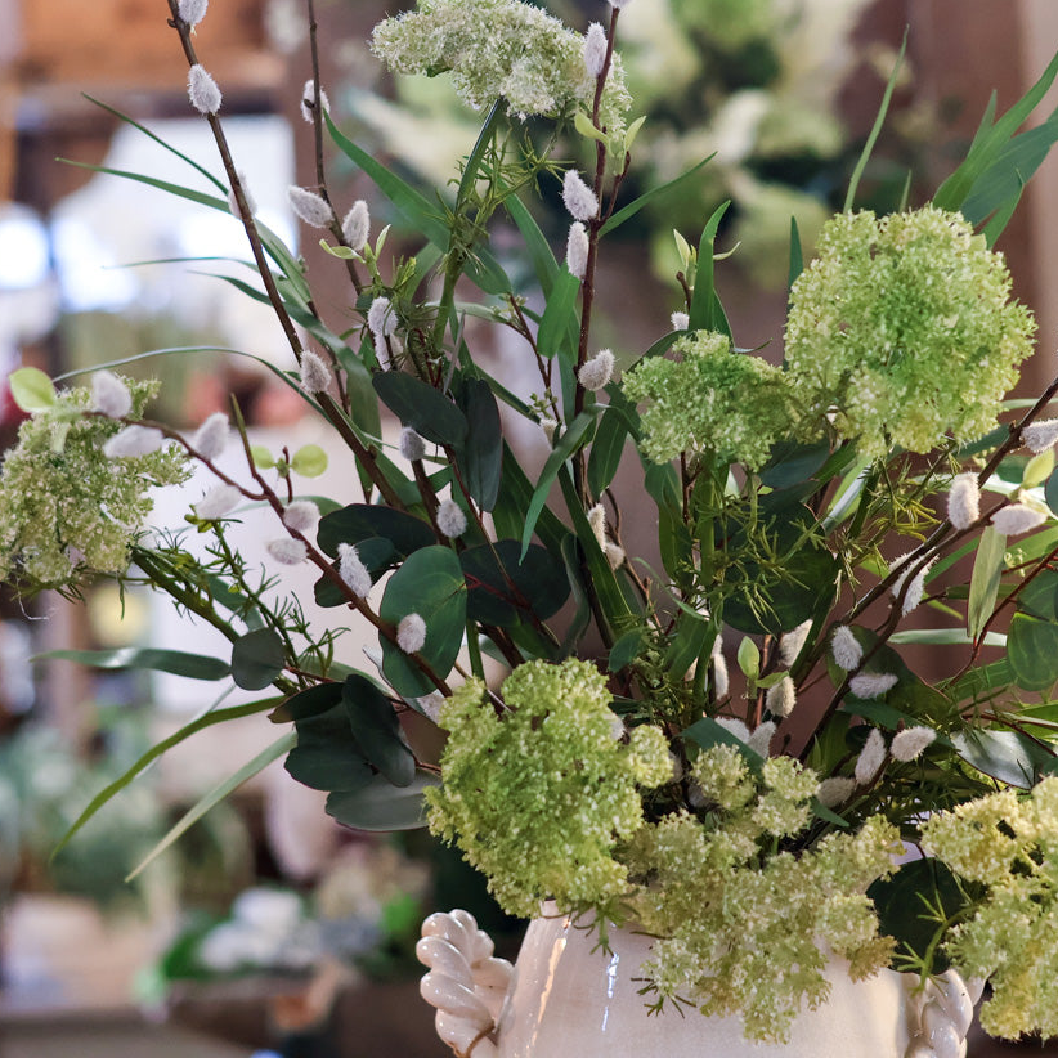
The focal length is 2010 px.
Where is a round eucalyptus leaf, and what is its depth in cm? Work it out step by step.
Position in the image: (382, 803)
Edges: (327, 812), (436, 785)
Size in pixels = √((436 − 327)² + (812 − 785)²) = 112 px
Physical size ≈ 5.4 cm
Depth = focal length × physical size ÷ size in pixels = 2010 × 5.4 ÷ 112 = 96.9 cm
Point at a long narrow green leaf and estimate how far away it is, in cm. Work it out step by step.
Position in the image: (158, 752)
Edges: (50, 852), (279, 696)
Size in pixels = √((279 − 50)² + (852 − 696)²) = 277 px
Physical size ≈ 13.4 cm
Depth = focal length × physical size ÷ size in pixels = 2010 × 13.4 ÷ 277 = 97.2 cm
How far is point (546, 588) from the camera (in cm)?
97.5
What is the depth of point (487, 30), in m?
0.921
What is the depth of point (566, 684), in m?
0.847
